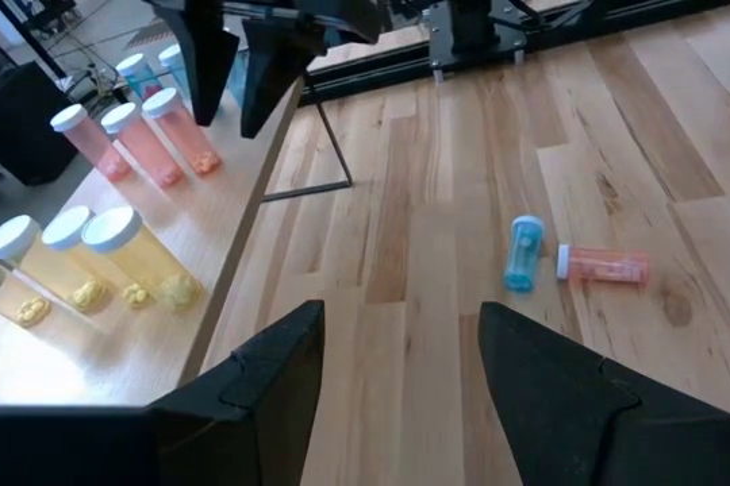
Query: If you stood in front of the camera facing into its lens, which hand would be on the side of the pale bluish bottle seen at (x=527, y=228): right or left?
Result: Left
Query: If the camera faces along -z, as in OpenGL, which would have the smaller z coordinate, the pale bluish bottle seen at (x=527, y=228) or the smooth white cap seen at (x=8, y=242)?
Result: The pale bluish bottle
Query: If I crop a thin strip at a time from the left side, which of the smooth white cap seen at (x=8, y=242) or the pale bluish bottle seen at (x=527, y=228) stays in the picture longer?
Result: The pale bluish bottle
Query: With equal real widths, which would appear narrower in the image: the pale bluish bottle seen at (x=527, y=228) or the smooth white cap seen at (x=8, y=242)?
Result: The pale bluish bottle
